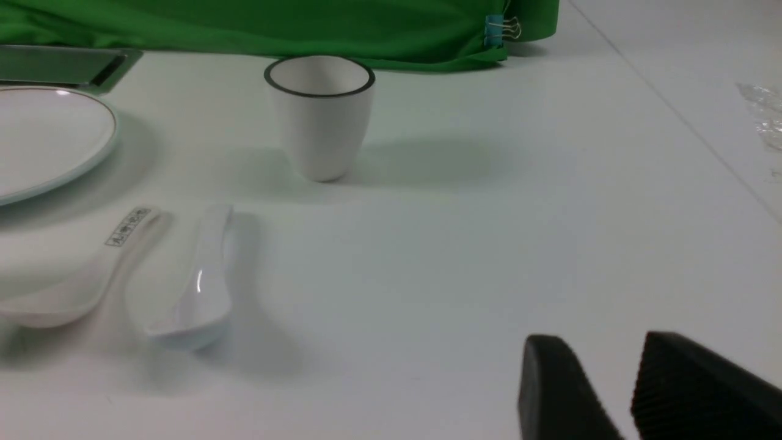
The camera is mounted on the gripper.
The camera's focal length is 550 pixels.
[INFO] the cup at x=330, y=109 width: 2.7 inches
